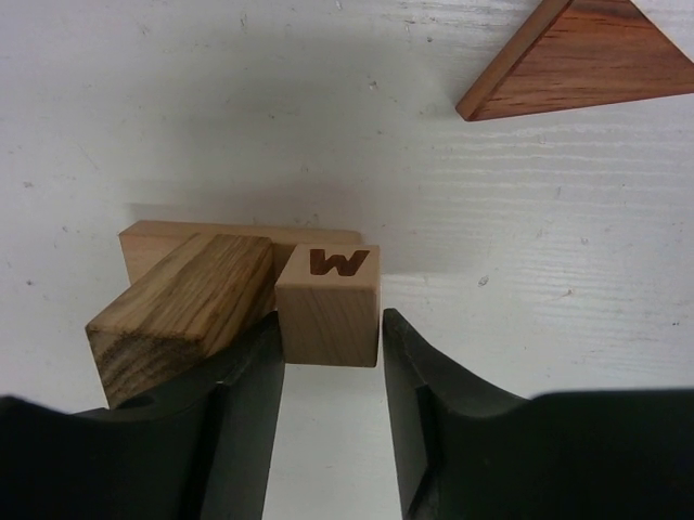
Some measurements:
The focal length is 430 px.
Prompt: Estimate the camera's range to the point at (x=243, y=164). Report lengths in cm.
Response: 15.3 cm.

Prompt: Kindly provide the distance between the point at (x=215, y=296) and the point at (x=139, y=189). Report lengths in cm.
Response: 7.6 cm.

Prompt: Estimate the distance from the camera to the point at (x=40, y=384). Report lengths in cm.
Response: 21.9 cm.

Prompt: How far back from the lens is the point at (x=216, y=120)? Report lengths in cm.
Response: 14.7 cm.

Prompt: So is the point at (x=139, y=189) further from the camera than 20 cm, would you say?
Response: No.

